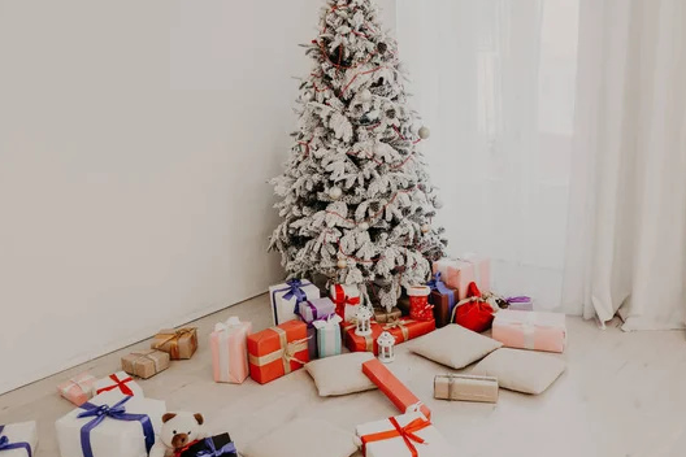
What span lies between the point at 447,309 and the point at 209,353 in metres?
1.24

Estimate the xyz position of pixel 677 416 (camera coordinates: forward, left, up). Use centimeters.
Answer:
(221, -126, -71)

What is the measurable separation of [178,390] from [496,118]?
2.22 m

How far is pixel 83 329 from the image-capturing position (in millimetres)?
2934

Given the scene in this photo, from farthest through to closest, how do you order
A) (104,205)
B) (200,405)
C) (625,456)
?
(104,205) → (200,405) → (625,456)

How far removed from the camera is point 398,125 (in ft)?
10.00

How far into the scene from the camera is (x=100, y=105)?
9.39ft

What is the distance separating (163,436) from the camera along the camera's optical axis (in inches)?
80.5

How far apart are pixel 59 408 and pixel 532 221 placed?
258cm

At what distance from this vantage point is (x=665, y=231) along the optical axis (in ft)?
9.48

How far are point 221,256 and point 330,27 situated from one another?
56.7 inches

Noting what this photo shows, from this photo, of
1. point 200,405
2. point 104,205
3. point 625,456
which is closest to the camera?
point 625,456

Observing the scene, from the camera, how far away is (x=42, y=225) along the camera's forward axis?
2.73 m

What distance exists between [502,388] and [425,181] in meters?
1.23

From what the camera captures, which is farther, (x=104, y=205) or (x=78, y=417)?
(x=104, y=205)

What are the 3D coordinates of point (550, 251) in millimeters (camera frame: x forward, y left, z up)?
(3411, -1199, -132)

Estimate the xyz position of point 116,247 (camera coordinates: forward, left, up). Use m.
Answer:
(3.00, 1.14, -0.09)

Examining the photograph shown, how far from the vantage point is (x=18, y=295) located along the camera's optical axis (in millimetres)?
2685

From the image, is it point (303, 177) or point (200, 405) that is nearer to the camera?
point (200, 405)

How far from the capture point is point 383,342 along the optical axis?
2.71 m

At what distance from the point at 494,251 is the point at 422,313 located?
77 centimetres

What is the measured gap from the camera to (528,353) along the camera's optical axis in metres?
2.62
